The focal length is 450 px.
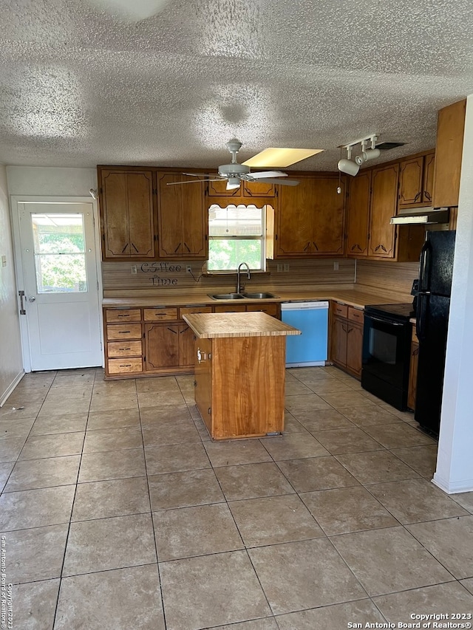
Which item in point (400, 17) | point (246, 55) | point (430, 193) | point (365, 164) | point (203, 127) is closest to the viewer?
point (400, 17)

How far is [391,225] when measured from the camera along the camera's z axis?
4797 mm

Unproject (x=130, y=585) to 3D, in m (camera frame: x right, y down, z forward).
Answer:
(-0.49, 1.25, 2.06)

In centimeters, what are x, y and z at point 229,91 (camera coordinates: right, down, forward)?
(-4, -130, 261)

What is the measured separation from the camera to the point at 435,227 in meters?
4.06

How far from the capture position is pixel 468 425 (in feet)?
9.22

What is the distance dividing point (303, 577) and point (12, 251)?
181 inches

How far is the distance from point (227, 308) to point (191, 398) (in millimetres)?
1212

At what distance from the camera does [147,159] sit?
15.6 ft

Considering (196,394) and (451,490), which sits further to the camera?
(196,394)

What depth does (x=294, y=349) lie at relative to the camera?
5520mm

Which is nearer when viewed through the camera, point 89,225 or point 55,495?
point 55,495

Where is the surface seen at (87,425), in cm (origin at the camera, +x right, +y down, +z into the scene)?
(-130, 97, 390)

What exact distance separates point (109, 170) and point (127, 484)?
3518 mm

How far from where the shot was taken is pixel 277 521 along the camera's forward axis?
2541mm

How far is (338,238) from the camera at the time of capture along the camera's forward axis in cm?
579

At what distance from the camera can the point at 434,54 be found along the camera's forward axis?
2.06 m

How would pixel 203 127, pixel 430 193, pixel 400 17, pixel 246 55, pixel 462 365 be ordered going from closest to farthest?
1. pixel 400 17
2. pixel 246 55
3. pixel 462 365
4. pixel 203 127
5. pixel 430 193

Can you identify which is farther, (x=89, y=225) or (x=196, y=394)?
(x=89, y=225)

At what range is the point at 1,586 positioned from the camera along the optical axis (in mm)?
2070

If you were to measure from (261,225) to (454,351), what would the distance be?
3.58 m

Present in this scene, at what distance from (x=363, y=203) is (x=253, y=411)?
10.2 feet

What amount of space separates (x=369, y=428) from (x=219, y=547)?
1.95m
